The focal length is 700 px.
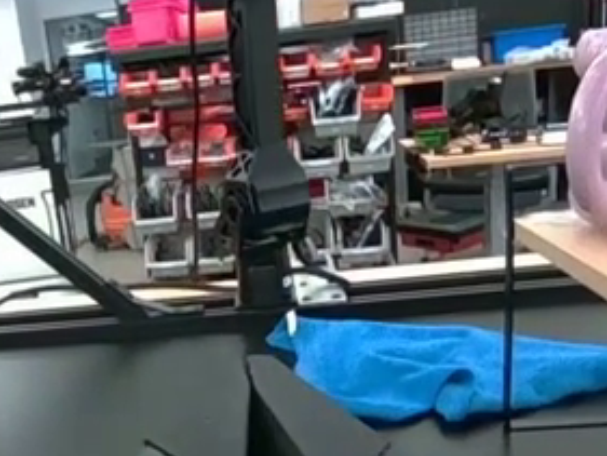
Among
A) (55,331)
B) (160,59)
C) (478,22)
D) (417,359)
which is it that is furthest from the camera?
(478,22)

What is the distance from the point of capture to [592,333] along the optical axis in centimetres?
67.1

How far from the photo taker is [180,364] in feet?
2.16

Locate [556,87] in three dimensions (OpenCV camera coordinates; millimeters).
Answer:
(1225, -693, 3789)

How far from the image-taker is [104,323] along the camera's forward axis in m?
0.75

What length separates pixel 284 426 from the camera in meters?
0.08

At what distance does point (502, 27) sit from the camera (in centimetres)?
398.6

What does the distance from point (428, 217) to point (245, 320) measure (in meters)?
2.79

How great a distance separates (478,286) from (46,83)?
10.143 ft

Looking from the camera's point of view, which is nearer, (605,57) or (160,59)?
(605,57)

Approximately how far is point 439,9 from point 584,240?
12.297 ft

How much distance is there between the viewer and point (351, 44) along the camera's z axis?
2.36 metres

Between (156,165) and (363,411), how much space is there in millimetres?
2154

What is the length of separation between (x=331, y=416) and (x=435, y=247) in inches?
127.20

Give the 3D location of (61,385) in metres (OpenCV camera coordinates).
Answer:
(-0.229, 0.150, 0.626)

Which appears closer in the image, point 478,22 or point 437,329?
point 437,329

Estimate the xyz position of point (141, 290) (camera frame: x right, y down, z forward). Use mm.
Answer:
(-198, 76, 826)

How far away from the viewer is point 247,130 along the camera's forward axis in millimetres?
701

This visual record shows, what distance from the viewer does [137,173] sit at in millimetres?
2575

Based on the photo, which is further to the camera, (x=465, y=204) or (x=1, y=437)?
(x=465, y=204)

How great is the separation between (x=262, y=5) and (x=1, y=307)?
1.544 feet

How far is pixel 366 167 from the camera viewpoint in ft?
8.10

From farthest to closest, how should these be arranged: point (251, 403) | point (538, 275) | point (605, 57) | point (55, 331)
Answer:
point (538, 275) → point (55, 331) → point (605, 57) → point (251, 403)
